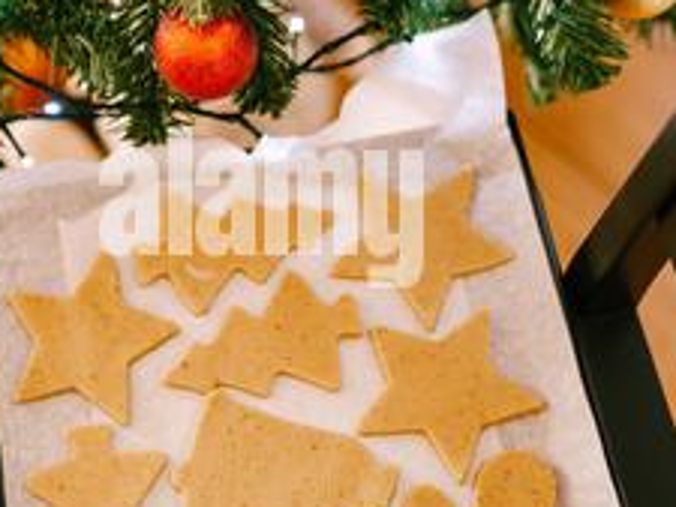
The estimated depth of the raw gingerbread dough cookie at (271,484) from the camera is 115.3 cm.
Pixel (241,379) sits 117.7 cm from the camera.
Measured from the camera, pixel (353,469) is 115.5 cm away.
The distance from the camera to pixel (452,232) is 121.9 cm.
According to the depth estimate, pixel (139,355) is 118.2 cm from the camera.
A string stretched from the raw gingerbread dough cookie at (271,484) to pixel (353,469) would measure 4.4 cm.
